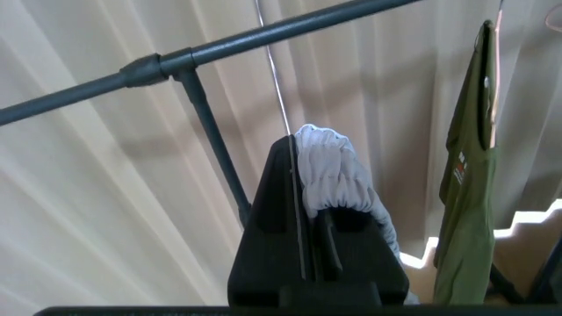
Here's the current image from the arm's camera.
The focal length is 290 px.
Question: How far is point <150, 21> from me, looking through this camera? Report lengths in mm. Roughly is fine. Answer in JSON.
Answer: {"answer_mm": 491}

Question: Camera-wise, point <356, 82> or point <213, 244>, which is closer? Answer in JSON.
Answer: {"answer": "point <356, 82>"}

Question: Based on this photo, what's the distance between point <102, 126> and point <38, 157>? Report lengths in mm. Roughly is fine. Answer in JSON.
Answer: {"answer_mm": 166}

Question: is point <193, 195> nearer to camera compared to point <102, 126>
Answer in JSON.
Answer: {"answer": false}

